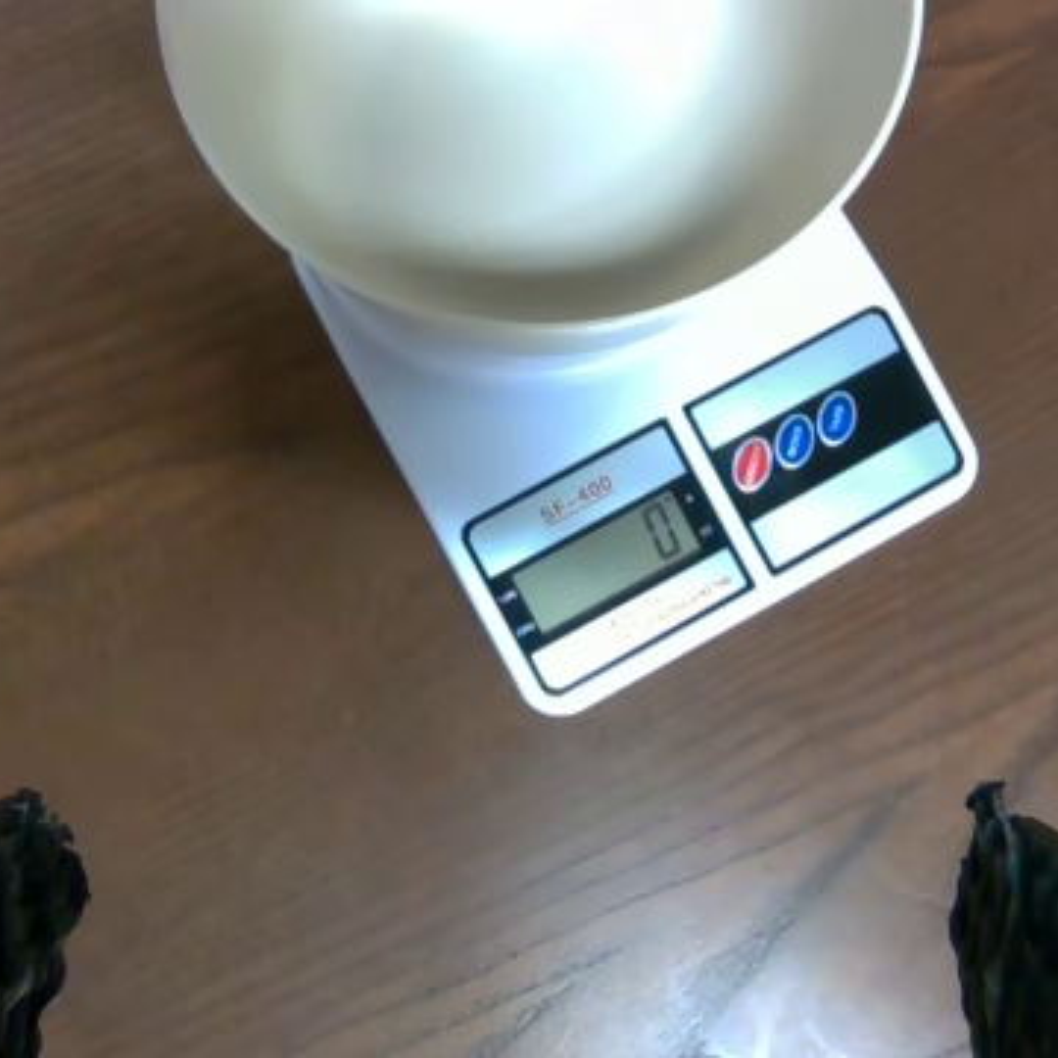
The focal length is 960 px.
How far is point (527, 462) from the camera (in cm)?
27.2
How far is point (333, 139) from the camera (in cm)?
26.2
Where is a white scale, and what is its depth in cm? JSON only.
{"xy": [656, 480], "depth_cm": 27.3}
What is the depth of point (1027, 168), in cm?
31.0
